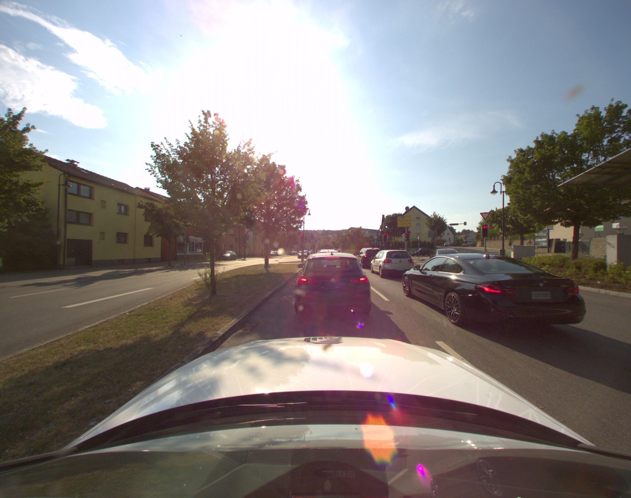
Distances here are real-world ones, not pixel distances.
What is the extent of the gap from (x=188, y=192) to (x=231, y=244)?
45.1 meters

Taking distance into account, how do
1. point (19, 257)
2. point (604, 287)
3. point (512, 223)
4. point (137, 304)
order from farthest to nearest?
1. point (512, 223)
2. point (19, 257)
3. point (604, 287)
4. point (137, 304)

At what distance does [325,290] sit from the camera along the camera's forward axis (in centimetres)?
494

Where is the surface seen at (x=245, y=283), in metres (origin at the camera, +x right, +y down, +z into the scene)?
(-3.15, 1.50, 10.05)

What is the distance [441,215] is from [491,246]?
71.5ft

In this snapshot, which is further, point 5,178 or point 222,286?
point 5,178

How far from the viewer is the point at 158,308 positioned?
5.70m

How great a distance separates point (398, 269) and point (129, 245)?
25.8m

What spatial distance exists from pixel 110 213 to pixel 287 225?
17617 millimetres

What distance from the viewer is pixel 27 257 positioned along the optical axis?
51.4 feet

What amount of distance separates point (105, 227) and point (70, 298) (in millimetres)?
17481

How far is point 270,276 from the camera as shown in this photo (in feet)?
40.8

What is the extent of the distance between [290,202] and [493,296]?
43.6 feet

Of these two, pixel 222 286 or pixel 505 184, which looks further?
pixel 505 184

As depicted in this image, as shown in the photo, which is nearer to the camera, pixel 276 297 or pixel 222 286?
pixel 276 297

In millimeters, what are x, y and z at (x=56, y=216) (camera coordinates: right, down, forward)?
(-19424, -2279, 17417)

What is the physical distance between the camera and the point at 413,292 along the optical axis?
7423mm

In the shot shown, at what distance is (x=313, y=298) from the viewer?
16.4 ft

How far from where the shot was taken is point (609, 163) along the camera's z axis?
8.73 m

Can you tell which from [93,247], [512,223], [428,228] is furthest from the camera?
[428,228]

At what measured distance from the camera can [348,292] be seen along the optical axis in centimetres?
488

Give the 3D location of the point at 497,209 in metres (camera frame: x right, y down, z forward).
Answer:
(18.56, -3.87, 24.67)

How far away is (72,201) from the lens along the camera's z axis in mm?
18133
